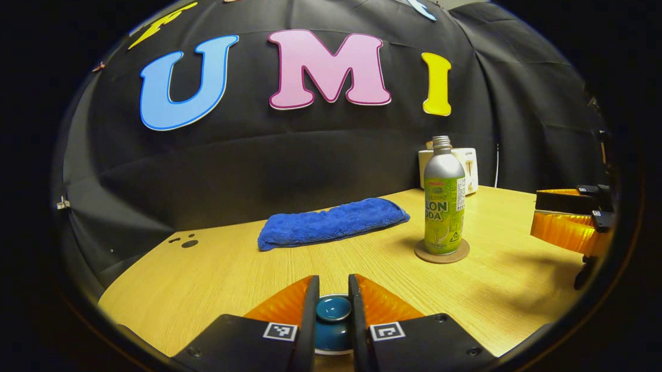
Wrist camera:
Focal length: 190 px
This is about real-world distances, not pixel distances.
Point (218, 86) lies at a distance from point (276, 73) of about 0.17 m.
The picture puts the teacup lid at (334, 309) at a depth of 0.10 m.
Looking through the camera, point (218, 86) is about 0.39 m away.
